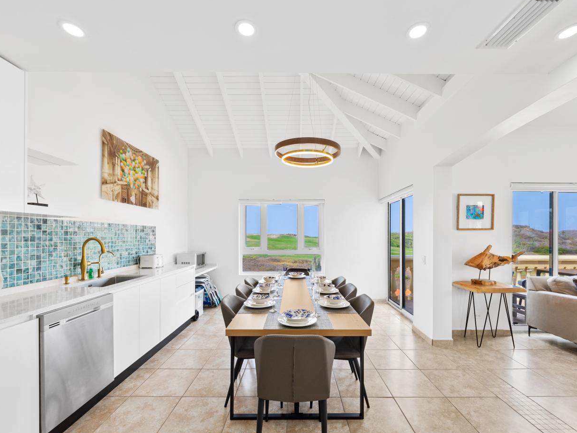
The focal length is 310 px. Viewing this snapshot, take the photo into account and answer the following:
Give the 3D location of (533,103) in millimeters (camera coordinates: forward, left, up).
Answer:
(2224, -1743, 792)

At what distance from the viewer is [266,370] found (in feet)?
5.84

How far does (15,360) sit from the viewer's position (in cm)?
172

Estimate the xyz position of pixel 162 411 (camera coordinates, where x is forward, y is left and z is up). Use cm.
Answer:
(236, 98, -153)

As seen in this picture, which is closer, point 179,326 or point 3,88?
point 3,88

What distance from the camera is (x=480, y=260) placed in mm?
3848

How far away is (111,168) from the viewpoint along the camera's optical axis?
3.80 metres

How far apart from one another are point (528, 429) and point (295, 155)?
10.8ft

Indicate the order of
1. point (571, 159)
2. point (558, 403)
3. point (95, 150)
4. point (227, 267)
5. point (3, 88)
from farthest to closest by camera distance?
point (227, 267), point (571, 159), point (95, 150), point (558, 403), point (3, 88)

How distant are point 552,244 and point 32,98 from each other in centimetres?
629

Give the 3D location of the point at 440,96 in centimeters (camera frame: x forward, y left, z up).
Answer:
(354, -172, 133)

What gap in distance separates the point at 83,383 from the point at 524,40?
3681 mm

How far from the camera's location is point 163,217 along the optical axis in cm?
517

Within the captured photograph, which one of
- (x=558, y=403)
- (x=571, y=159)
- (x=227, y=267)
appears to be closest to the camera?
(x=558, y=403)

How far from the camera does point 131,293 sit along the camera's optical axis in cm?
298

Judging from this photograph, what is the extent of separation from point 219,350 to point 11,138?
9.14ft

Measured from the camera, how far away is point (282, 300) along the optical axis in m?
2.81

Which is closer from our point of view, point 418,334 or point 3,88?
point 3,88

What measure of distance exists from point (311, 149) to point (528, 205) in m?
3.31

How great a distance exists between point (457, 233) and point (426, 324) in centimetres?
132

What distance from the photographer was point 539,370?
10.0 ft

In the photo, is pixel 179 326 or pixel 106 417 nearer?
pixel 106 417

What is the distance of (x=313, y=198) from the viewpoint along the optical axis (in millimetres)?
6266
